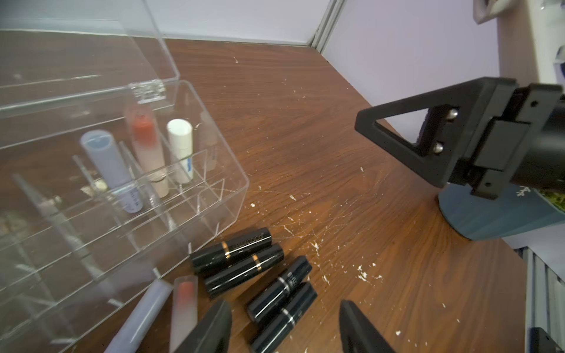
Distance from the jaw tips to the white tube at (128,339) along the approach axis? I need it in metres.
0.017
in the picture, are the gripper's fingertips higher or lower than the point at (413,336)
higher
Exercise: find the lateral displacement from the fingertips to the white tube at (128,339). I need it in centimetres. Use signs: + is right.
-10.7
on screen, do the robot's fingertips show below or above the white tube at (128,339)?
above
